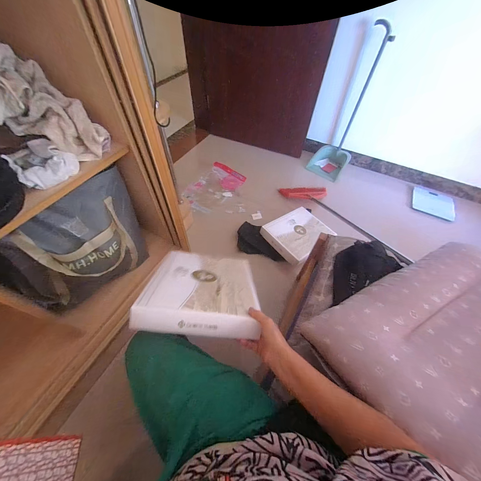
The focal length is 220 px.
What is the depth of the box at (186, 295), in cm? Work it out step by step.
Endpoints: (129, 315), (259, 327)
True size ≈ 37.3 cm
Size in pixels = √((259 − 129)² + (327 − 315)²) = 131 px
Distance from the camera = focal length × true size ÷ size in pixels = 220 × 37.3 ÷ 131 = 62.6 cm
